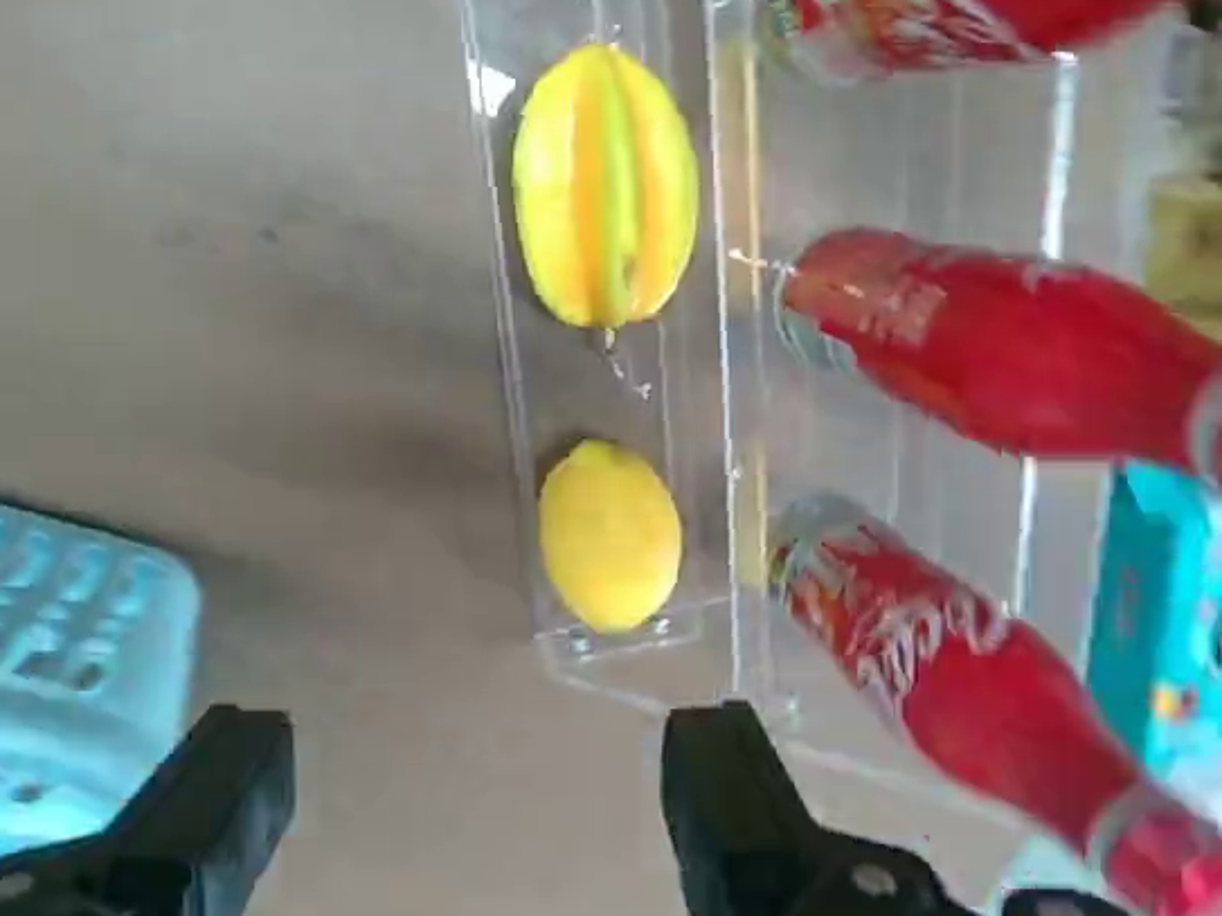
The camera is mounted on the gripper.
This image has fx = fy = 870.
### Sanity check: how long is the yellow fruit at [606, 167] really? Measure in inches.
About 4.0 inches

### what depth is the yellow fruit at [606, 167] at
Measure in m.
About 0.306 meters

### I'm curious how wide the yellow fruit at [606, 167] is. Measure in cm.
About 6.9 centimeters

